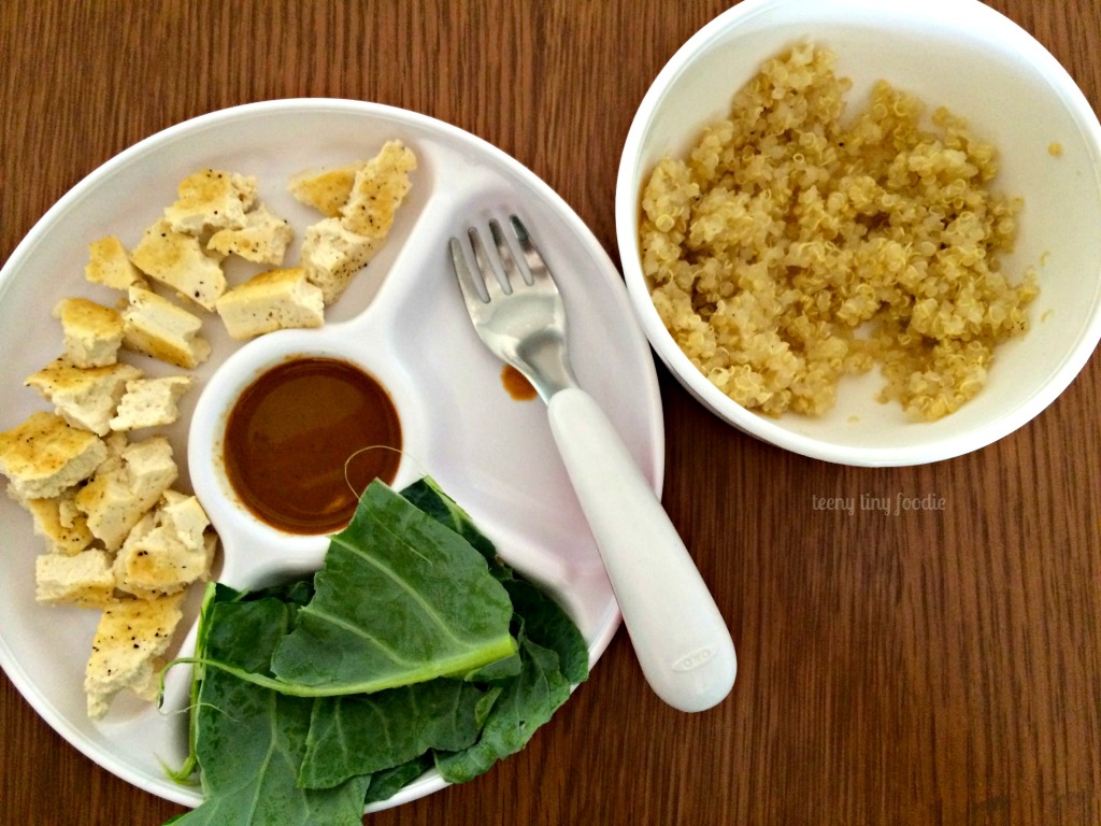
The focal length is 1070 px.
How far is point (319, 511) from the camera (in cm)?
30.1
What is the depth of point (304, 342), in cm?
29.2
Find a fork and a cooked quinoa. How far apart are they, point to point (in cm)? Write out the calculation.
Fork: pixel (599, 475), depth ≈ 26.1 cm
Cooked quinoa: pixel (834, 244), depth ≈ 27.9 cm
Offset in the image plane ≈ 8.6 cm
Depth offset = 27.9 - 26.1 = 1.8 cm
Total distance = √(offset in the image plane² + depth offset²) = √(8.6² + 1.8²) = 8.8 cm
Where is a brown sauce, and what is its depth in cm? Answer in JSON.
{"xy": [311, 443], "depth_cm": 30.3}
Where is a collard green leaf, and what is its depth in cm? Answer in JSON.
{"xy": [396, 607], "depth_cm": 27.9}
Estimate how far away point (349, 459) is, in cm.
29.9
